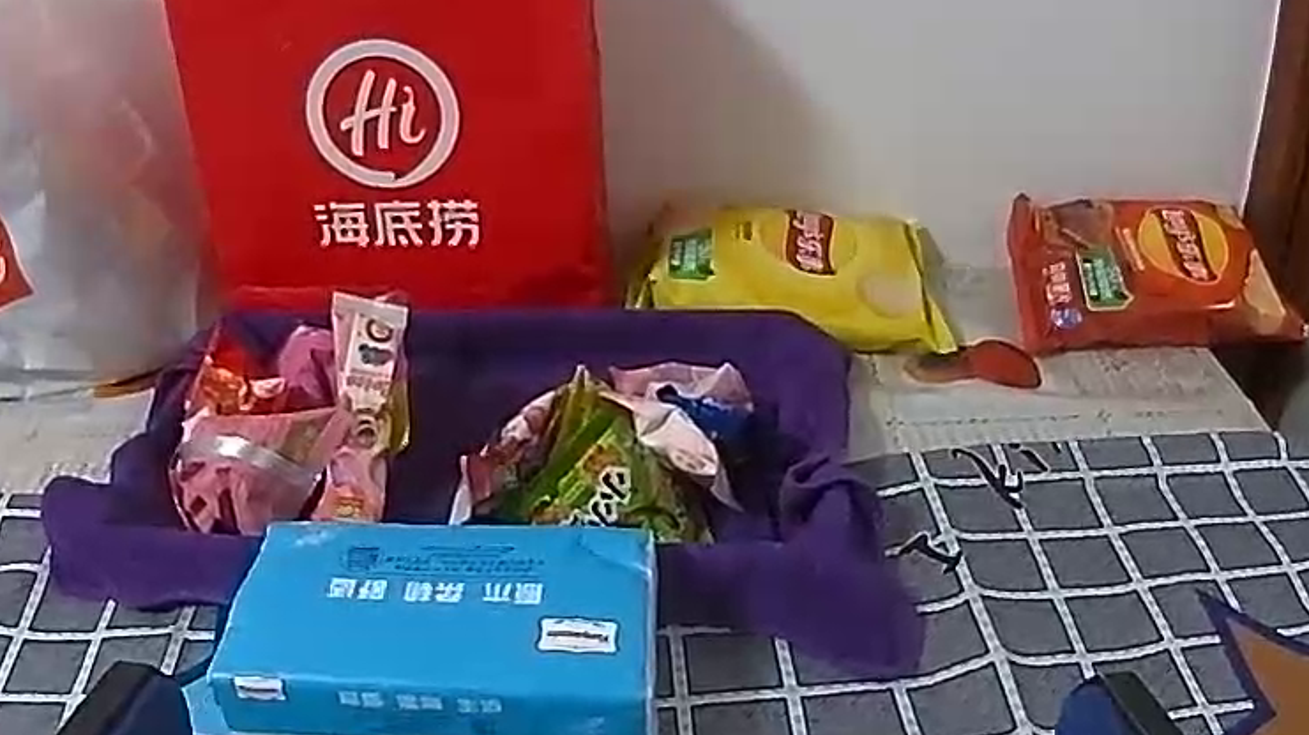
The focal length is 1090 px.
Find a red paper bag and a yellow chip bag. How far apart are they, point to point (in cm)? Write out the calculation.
Red paper bag: pixel (382, 45), depth ≈ 53.7 cm
Yellow chip bag: pixel (852, 276), depth ≈ 63.7 cm
Gap across the image ≈ 28.3 cm
Depth gap = 63.7 - 53.7 = 10.0 cm
Total distance = sqrt(gap across the image^2 + depth gap^2) = sqrt(28.3^2 + 10.0^2) = 30.0 cm
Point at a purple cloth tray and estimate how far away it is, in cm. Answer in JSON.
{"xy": [794, 562], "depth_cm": 42.7}
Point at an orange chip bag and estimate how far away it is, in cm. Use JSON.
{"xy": [1108, 276], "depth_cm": 63.0}
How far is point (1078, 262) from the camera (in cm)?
63.8
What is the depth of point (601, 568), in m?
0.393
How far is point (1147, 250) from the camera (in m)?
0.639
